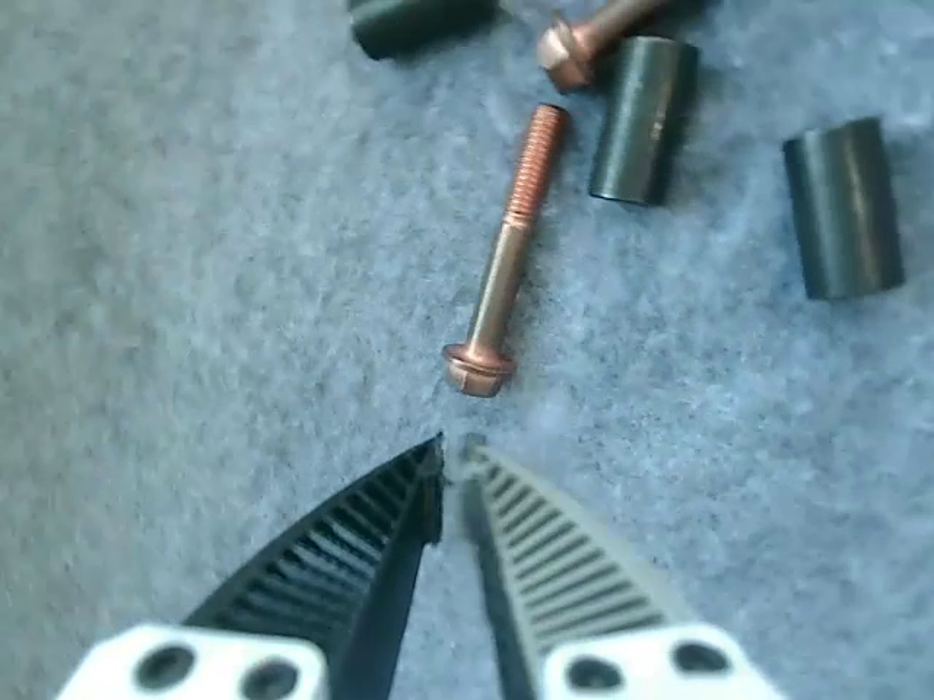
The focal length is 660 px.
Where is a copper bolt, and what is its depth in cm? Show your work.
Position in the image: (504, 277)
Edges: (465, 394), (567, 122)
Span in pixels = √((567 − 465)² + (394 − 122)²) = 290 px
Physical span ≈ 7.3 cm
Depth = focal length × physical span / span in pixels = 660 × 7.3 / 290 = 16.6 cm
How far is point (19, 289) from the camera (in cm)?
26.9
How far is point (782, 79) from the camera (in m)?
0.141
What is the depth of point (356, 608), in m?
0.086
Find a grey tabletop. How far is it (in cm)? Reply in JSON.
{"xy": [175, 218], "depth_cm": 22.3}
